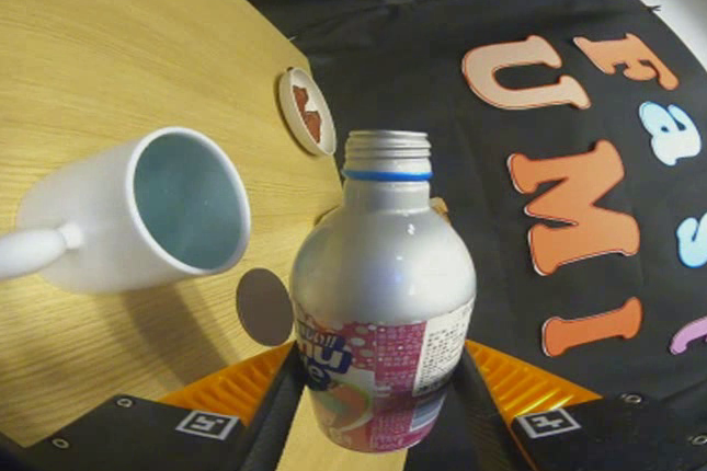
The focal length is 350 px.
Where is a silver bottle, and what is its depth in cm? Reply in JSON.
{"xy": [381, 271], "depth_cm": 10.1}
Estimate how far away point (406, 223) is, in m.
0.108
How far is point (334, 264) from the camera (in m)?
0.105
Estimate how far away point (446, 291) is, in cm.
10.5
